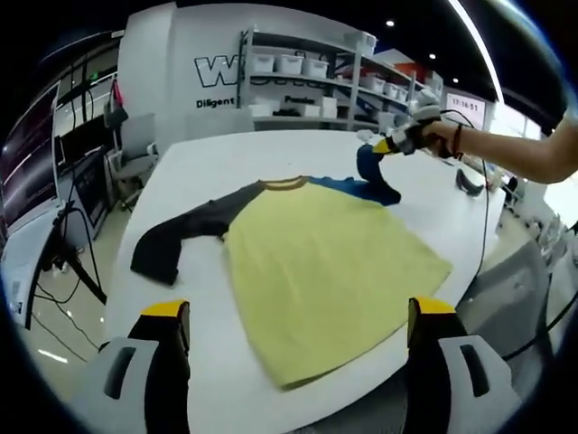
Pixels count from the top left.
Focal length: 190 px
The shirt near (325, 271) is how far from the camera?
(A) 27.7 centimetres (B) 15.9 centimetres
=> (A) 27.7 centimetres
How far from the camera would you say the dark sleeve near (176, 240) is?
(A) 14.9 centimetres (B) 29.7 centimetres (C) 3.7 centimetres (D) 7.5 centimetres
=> (B) 29.7 centimetres
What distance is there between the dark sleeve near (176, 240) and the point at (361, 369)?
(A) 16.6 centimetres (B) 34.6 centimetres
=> (B) 34.6 centimetres
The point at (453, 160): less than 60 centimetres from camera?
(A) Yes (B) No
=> (B) No
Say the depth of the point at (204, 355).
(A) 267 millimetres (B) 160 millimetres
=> (B) 160 millimetres
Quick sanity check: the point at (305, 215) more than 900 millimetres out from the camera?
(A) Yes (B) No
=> (B) No
